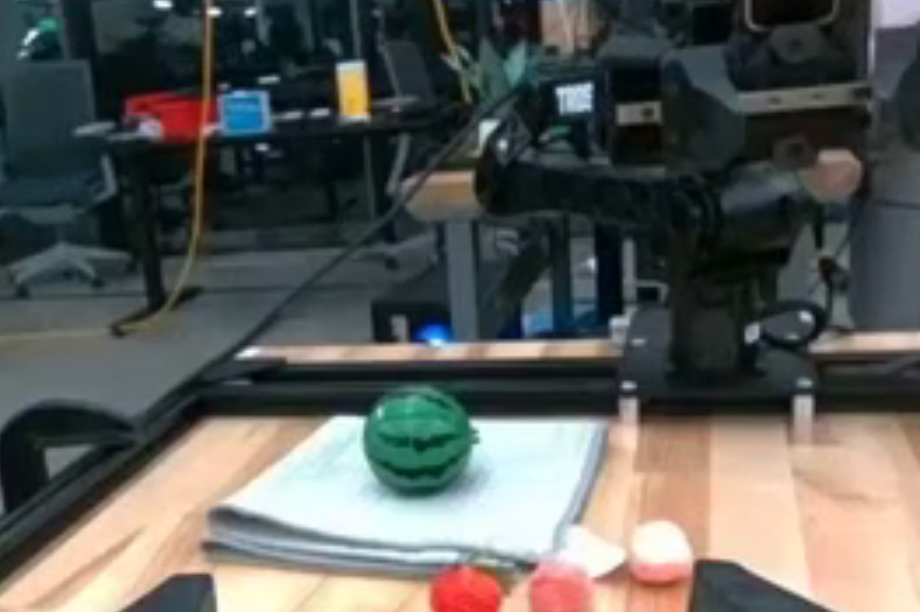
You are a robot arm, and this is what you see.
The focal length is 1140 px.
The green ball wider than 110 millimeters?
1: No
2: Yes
1

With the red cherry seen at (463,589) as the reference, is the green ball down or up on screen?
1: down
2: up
2

